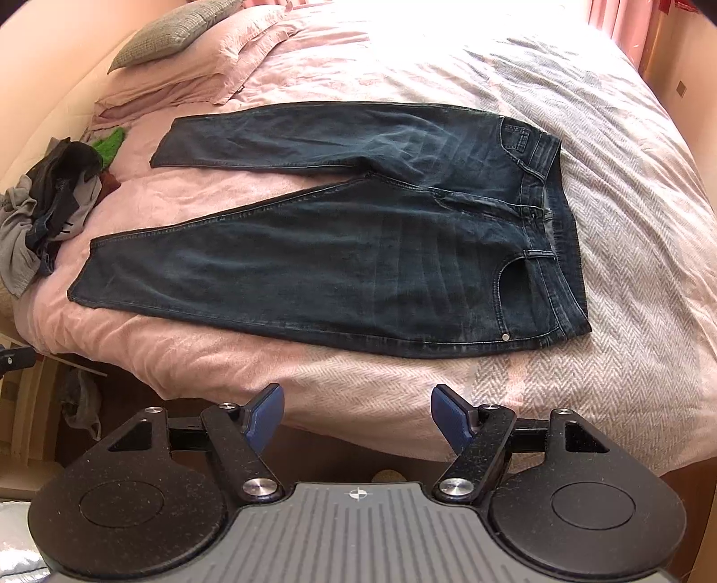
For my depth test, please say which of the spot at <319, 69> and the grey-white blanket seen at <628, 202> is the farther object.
Between the spot at <319, 69> and the grey-white blanket seen at <628, 202>, the object deeper in the scene is the spot at <319, 69>.

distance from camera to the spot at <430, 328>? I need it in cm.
The spot at <430, 328> sits 42.5 cm from the camera.

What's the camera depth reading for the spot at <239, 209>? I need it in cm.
The spot at <239, 209> sits 56.0 cm from the camera.

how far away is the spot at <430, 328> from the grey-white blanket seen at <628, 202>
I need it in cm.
distance from the grey-white blanket seen at <628, 202> to the spot at <430, 328> is roughly 43.7 cm

